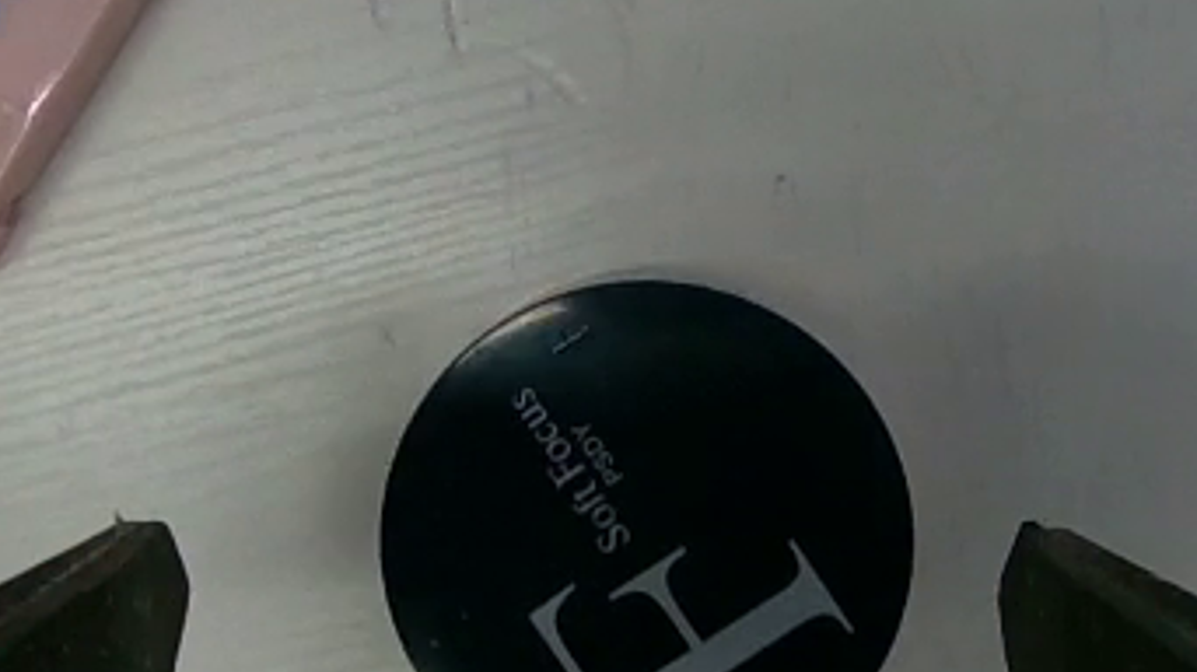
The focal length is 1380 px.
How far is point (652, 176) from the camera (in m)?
0.182
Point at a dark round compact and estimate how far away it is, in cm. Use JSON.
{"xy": [645, 544], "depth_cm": 16.2}
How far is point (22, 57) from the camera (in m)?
0.176
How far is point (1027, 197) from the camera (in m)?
0.181
